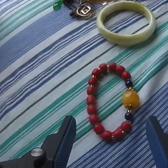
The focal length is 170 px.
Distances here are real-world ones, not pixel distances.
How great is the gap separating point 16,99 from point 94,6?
171mm

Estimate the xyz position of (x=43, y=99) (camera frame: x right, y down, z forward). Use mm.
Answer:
(-45, 17, 180)

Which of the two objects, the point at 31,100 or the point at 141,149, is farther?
the point at 31,100

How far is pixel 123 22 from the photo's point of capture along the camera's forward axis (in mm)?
207

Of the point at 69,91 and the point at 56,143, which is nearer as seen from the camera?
the point at 56,143

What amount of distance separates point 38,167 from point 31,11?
10.27 inches

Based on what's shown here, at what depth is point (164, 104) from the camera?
15.0 centimetres

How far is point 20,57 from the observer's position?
21.7 centimetres

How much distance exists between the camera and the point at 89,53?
0.20m

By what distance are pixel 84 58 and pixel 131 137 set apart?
102 mm

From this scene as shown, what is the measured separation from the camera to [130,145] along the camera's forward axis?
5.52 inches

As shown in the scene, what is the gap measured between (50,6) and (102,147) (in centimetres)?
23.1

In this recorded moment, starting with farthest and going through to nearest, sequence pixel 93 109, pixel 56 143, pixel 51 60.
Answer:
pixel 51 60
pixel 93 109
pixel 56 143

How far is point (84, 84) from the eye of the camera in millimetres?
178

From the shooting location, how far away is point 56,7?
25.0cm

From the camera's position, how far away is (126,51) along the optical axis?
0.19 metres

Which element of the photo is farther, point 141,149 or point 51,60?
point 51,60

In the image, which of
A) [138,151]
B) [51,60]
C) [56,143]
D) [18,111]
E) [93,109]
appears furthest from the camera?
[51,60]

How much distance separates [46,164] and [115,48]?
0.15 meters

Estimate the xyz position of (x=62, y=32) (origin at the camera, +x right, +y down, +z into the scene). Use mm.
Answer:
(-31, -70, 220)

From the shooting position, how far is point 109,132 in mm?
146

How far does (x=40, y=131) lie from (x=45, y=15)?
17.9 centimetres

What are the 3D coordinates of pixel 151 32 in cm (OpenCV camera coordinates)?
(7.9, -6.3, 18.2)
